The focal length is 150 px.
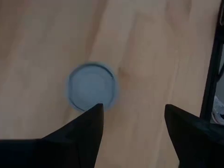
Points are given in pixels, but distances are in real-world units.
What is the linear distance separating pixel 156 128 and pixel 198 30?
0.18 m

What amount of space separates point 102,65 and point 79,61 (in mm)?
45

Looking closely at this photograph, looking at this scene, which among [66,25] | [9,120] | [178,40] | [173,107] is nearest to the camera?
[173,107]

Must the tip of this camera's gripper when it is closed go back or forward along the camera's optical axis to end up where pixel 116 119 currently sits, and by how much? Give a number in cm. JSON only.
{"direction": "forward", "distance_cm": 10.9}

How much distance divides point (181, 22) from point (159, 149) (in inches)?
8.35

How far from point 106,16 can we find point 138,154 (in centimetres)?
21.2

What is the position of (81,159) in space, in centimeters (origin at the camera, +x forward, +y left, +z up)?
(6.4, 1.3, -3.2)

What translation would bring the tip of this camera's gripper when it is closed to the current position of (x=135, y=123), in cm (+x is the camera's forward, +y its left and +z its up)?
(11.2, -1.7, -3.8)

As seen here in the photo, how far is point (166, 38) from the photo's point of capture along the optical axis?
0.24m

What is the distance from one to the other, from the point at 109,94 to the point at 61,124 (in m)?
0.08

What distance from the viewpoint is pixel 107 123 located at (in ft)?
0.70

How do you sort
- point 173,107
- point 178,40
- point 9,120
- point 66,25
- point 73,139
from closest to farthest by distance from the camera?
point 73,139
point 173,107
point 9,120
point 66,25
point 178,40

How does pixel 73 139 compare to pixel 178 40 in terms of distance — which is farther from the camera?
pixel 178 40

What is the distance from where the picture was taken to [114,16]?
235mm

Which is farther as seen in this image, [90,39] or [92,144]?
[90,39]

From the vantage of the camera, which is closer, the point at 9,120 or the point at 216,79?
the point at 9,120

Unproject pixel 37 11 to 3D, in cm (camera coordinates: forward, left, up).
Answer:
(22.1, 10.5, 10.3)

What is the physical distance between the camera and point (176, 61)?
24.1 centimetres

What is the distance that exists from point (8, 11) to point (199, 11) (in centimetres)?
30.2

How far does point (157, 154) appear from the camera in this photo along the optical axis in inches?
8.62

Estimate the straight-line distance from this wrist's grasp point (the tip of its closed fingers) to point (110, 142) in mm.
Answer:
123

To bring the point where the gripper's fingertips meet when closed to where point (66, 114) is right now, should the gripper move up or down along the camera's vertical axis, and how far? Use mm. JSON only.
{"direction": "down", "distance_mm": 21}

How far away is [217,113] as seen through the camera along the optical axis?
0.790 feet

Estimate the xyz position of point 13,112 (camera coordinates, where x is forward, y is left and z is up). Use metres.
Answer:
(0.201, 0.126, -0.037)

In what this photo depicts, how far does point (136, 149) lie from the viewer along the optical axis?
8.50 inches

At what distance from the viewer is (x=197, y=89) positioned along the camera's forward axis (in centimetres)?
24.0

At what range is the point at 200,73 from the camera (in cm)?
24.4
